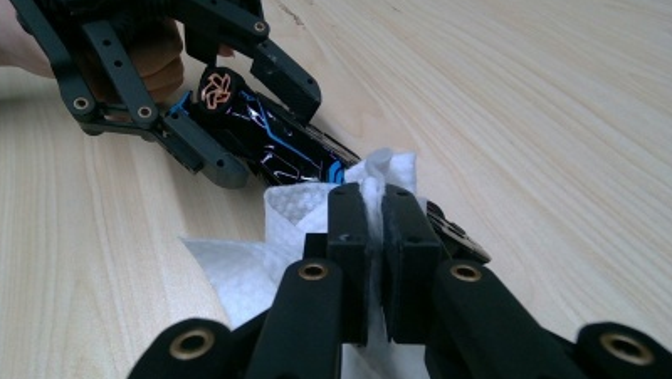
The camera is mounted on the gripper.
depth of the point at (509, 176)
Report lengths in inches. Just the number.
7.8
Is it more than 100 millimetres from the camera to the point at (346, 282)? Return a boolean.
False
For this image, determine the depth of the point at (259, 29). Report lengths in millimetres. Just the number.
173
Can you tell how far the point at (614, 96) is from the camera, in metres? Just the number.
0.230
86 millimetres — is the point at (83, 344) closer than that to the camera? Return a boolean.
False
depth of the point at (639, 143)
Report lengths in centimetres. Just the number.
20.6
